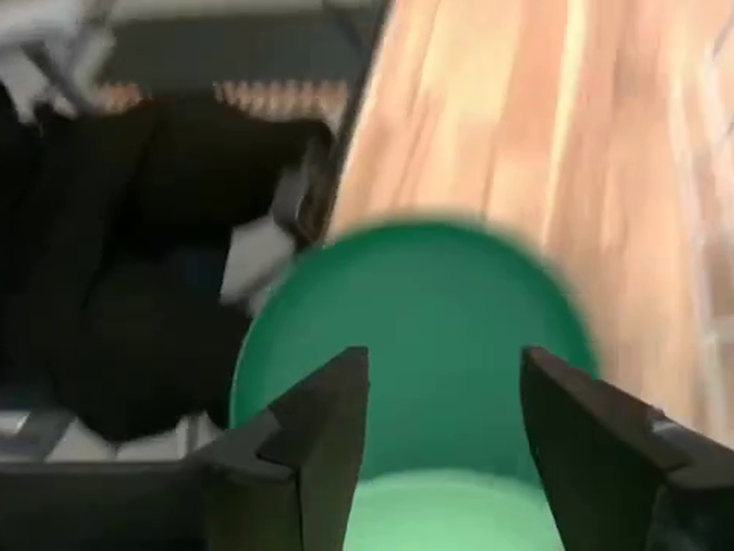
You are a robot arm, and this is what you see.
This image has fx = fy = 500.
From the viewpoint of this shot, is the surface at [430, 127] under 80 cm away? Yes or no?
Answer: Yes
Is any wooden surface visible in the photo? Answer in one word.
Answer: Yes
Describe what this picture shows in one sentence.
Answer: A blurry view from a gripper shows its two dark fingers in front of a round dark green item, with a lighter green item at the bottom, a wooden surface on the right and dark objects on the left.
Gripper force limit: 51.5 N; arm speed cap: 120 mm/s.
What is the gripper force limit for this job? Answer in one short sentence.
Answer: The gripper force limit is 51.5 N.
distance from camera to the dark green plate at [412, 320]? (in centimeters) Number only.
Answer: 36.5
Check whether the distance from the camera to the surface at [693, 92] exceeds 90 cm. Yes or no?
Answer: No
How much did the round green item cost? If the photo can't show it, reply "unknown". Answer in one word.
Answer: Unknown
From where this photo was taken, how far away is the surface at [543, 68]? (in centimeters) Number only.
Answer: 43.4
